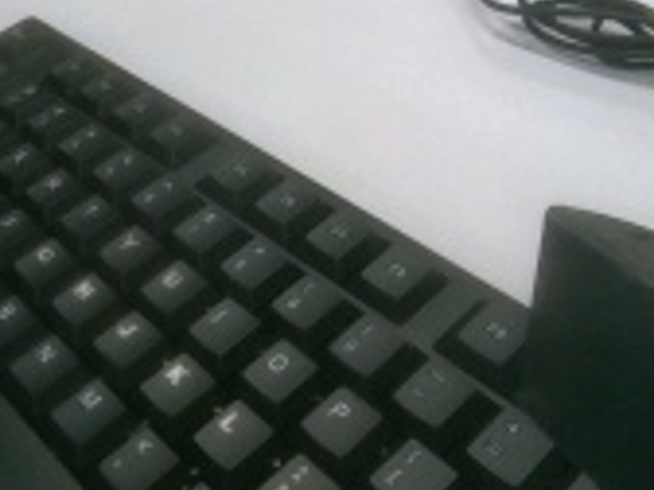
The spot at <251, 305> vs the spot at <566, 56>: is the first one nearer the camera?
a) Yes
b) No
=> a)
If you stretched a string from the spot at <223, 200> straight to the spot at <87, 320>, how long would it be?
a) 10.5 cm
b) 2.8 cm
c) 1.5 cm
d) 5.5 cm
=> d)
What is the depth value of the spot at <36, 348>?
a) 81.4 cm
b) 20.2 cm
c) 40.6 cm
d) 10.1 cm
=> b)
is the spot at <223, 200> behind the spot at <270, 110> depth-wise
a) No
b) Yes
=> a)
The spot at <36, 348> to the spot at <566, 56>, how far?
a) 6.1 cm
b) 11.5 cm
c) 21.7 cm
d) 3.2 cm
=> c)
